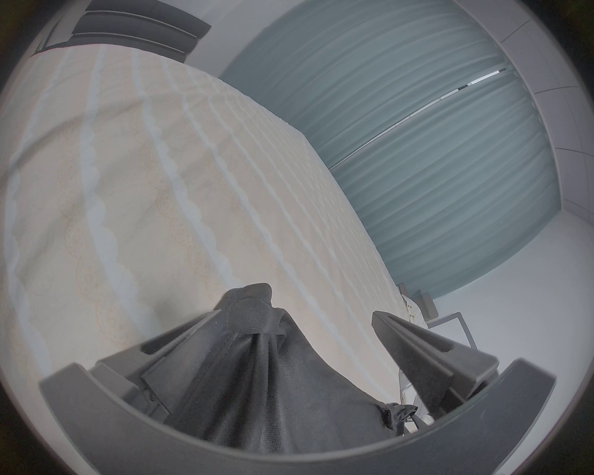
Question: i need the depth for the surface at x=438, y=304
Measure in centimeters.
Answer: 123.0 cm

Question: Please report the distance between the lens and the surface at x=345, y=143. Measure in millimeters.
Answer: 1126 mm

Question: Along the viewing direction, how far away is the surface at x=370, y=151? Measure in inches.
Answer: 42.8 in

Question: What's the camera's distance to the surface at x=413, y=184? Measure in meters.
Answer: 1.058 m

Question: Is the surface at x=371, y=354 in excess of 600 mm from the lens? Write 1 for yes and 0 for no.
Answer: 0

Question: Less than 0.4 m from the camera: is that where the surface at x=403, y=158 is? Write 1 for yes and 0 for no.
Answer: 0

